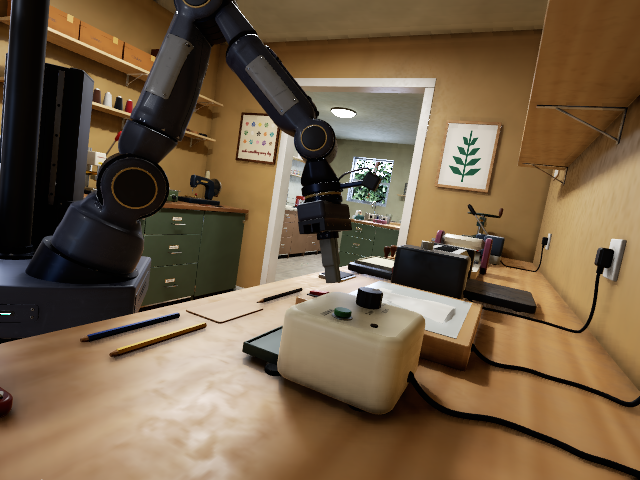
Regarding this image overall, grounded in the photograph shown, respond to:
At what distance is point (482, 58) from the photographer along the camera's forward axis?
107.78 inches

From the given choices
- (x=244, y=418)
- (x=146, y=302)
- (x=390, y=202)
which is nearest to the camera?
(x=244, y=418)

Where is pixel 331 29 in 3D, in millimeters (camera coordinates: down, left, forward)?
(-1717, -94, 3073)

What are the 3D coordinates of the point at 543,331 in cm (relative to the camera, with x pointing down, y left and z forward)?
(19.0, -46.3, 78.1)

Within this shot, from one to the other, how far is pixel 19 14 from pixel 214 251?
9.126 ft

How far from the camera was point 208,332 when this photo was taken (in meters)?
0.498

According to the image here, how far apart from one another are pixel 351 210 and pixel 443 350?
7.676m

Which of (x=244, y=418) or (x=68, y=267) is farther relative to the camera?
(x=68, y=267)

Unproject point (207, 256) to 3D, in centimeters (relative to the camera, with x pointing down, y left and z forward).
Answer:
(14.3, 97.8, 327.4)

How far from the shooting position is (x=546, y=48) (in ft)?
2.313

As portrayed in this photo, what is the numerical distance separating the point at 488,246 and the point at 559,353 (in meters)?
0.926

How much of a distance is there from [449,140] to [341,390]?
2.804 meters

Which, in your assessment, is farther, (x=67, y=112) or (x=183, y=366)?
(x=67, y=112)

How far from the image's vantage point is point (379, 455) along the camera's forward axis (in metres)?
0.304

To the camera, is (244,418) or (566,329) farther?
(566,329)

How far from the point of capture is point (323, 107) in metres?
5.674

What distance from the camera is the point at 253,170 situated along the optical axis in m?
3.652

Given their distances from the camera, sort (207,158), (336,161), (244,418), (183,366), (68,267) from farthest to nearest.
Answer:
(336,161)
(207,158)
(68,267)
(183,366)
(244,418)

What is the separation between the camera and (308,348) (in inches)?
14.74

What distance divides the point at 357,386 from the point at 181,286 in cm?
296.3

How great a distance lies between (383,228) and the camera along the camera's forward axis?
517.4 cm

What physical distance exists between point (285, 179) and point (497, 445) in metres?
3.344

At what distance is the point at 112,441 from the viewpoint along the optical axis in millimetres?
272
